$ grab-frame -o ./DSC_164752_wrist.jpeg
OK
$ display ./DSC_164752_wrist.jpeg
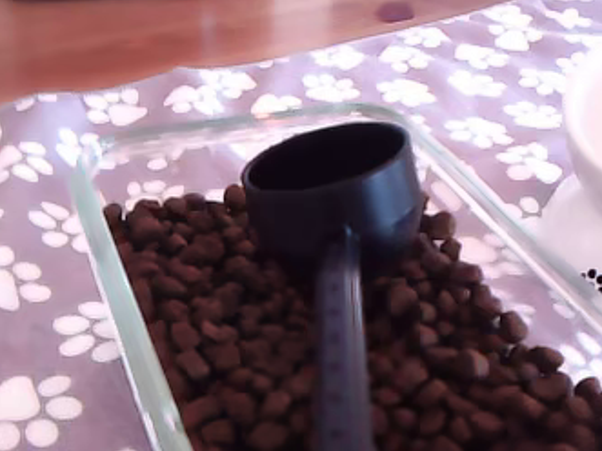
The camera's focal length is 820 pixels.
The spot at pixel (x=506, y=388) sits 20.4 centimetres from the camera.
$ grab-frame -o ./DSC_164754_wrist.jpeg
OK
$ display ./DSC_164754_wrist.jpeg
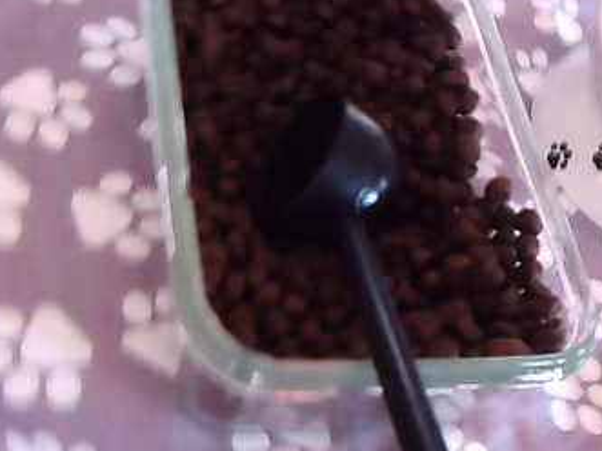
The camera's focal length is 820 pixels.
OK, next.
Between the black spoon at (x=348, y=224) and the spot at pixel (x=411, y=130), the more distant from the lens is the spot at pixel (x=411, y=130).
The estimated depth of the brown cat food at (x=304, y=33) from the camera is 29.6 centimetres.
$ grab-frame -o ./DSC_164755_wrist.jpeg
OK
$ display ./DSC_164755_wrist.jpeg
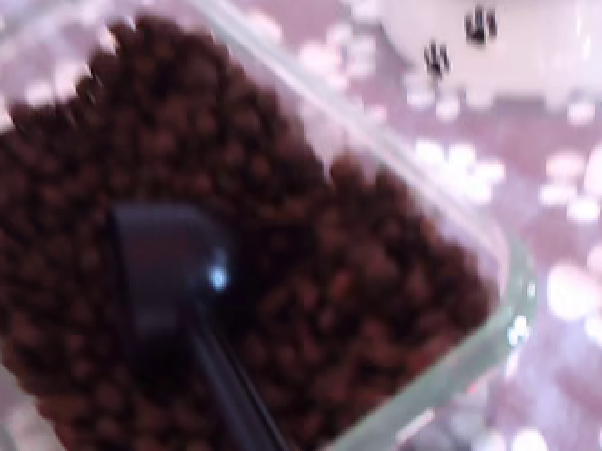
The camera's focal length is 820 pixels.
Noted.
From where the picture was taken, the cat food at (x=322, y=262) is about 19.9 centimetres away.
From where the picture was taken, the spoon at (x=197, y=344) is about 18.3 centimetres away.
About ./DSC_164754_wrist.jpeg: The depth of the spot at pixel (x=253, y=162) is 25.4 centimetres.
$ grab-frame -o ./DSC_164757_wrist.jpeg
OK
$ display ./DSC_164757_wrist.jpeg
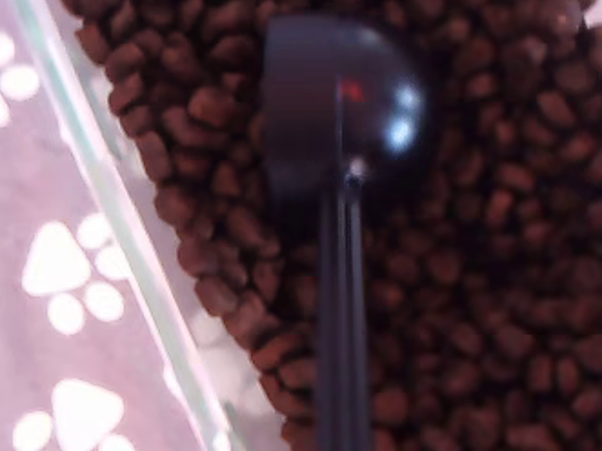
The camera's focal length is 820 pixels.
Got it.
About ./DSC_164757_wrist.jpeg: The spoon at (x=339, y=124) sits 15.9 centimetres from the camera.
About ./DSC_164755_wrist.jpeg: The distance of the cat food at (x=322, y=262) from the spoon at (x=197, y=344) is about 3.7 centimetres.
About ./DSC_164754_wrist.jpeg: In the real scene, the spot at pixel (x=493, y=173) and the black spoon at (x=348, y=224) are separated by 6.1 centimetres, point to point.
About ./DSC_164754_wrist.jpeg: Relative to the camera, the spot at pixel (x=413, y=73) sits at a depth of 28.7 centimetres.
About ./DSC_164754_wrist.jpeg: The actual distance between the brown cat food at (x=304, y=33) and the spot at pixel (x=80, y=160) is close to 8.9 centimetres.
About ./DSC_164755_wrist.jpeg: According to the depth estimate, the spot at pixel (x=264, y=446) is 14.3 centimetres from the camera.
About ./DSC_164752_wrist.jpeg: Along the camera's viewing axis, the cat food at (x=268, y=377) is 21.0 centimetres out.
